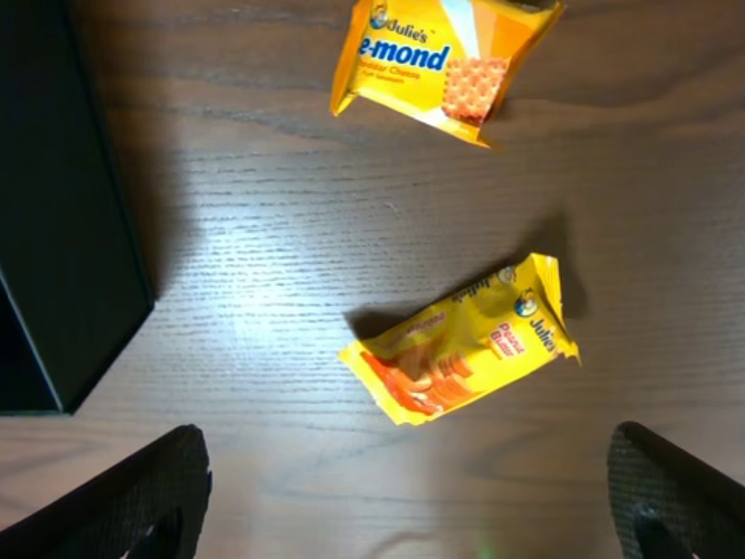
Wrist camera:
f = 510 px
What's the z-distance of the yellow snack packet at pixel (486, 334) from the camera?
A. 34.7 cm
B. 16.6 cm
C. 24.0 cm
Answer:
C
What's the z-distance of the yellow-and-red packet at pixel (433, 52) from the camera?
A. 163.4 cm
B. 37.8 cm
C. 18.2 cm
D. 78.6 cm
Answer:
C
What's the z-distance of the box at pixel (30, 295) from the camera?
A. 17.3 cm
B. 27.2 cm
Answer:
A
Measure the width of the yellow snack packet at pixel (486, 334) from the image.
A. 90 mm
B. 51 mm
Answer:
B
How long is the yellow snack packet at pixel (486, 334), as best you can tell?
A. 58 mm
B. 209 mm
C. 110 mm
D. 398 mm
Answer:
C
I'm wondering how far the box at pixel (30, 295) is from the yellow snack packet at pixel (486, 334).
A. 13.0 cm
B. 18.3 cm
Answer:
B
